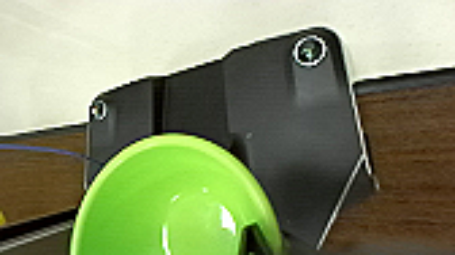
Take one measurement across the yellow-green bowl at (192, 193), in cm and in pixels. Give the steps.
Actual span ~ 10.4 cm
Endpoints: (88, 193), (264, 193)
Apparent span = 264 - 88 = 176 px
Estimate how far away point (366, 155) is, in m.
0.39
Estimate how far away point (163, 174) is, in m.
0.17
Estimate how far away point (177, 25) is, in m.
0.87
